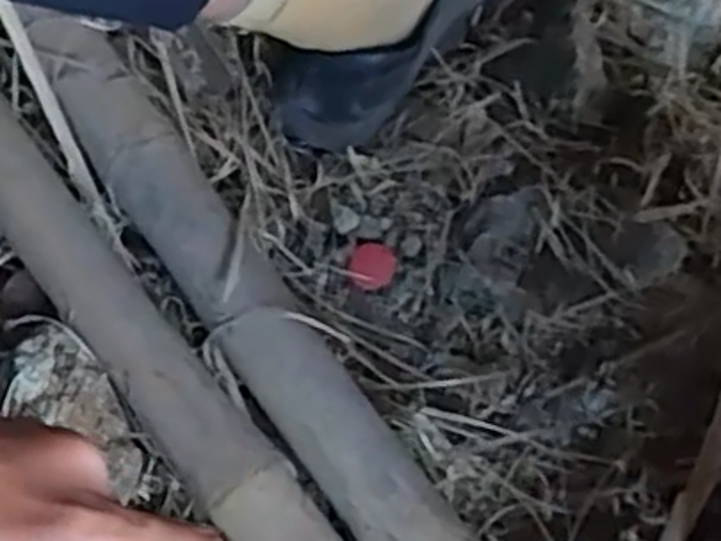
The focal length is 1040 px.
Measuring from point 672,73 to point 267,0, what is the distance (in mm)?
289

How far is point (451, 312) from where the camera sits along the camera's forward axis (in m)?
0.671

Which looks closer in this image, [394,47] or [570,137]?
[394,47]

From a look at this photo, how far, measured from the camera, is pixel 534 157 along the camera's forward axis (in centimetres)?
70.5

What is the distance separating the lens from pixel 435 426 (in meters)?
0.616

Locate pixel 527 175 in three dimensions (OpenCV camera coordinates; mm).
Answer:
(106, -61, 697)

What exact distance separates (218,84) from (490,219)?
0.643ft

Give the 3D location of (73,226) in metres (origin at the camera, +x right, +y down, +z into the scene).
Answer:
(-0.167, -0.025, 0.592)

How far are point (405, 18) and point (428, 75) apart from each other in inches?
2.71

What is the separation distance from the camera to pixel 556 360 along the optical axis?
26.55 inches

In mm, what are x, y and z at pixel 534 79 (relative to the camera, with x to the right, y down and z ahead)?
(113, -126, 717)

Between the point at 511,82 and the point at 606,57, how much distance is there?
0.084 meters

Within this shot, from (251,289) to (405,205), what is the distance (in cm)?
15.8

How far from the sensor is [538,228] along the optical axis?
2.272 ft

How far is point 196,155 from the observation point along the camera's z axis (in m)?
0.636

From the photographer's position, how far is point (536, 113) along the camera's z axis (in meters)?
0.724

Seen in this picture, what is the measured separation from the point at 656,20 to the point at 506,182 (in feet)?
0.572

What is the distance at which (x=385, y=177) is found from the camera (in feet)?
2.290

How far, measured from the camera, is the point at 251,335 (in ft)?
1.868
